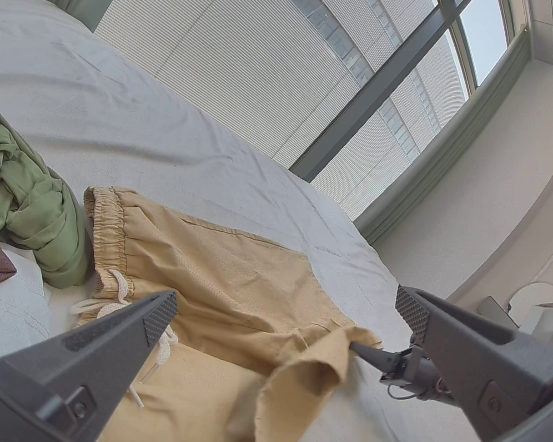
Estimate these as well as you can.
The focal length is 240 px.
Tell me how far into the scene the spot at pixel column 246, row 91 sits, measured from the camera.
Options: 63.9 centimetres | 103.3 centimetres

103.3 centimetres

Now find how far the spot at pixel column 113, row 38 is from the spot at pixel column 315, row 192.
Options: 125.9 centimetres | 58.3 centimetres

125.9 centimetres

Answer this for the image: the spot at pixel column 309, row 7 closer to the camera than the spot at pixel column 77, row 190?
Options: Yes | No

No

